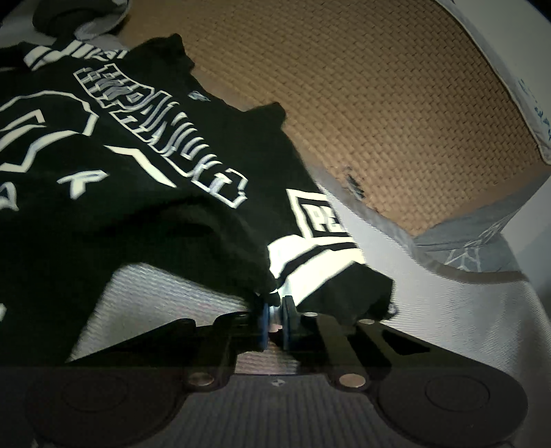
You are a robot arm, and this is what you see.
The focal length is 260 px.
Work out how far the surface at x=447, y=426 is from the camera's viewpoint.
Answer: 3.4 cm.
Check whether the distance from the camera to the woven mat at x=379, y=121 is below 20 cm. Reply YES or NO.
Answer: NO.
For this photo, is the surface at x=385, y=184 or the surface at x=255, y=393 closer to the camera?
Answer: The surface at x=255, y=393.
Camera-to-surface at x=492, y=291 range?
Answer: 28.4 cm.
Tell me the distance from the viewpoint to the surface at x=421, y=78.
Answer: 27.2 cm.
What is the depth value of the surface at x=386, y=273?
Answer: 28.7 cm.
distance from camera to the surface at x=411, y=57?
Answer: 26.1 cm.
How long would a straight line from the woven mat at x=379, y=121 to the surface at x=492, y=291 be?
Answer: 30.8 cm.
